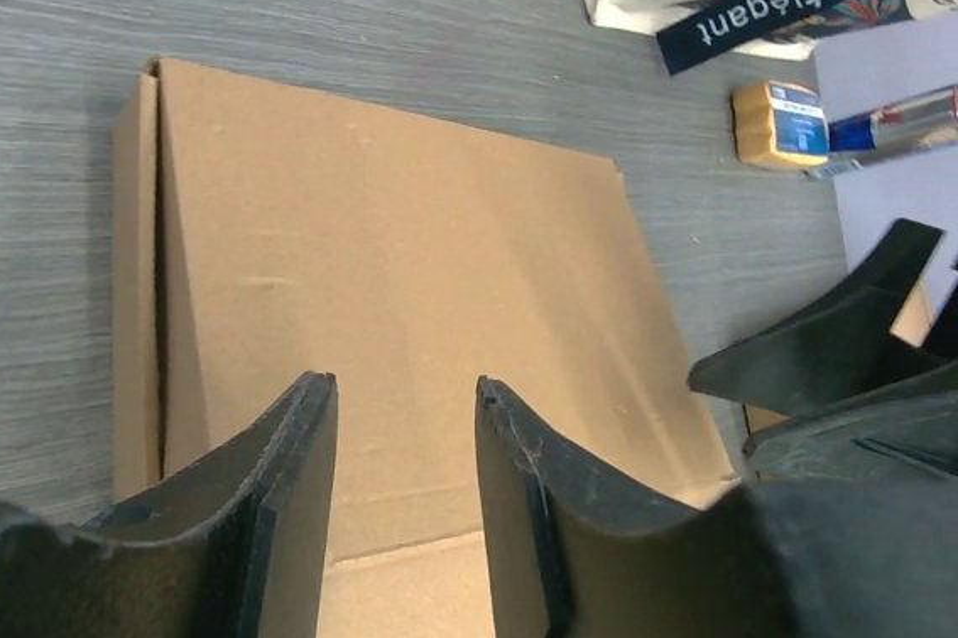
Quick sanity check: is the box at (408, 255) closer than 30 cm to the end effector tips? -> Yes.
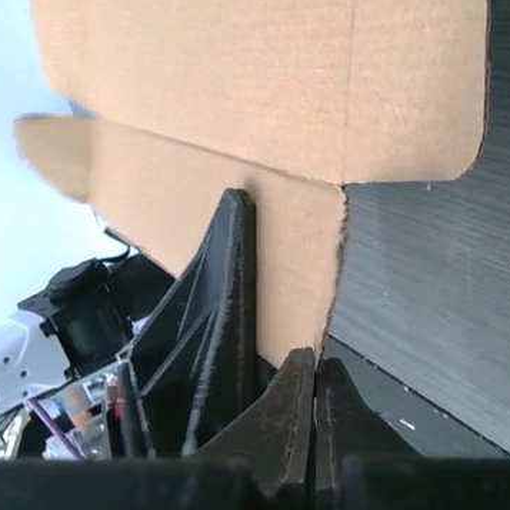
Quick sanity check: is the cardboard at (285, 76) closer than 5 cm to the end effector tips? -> No.
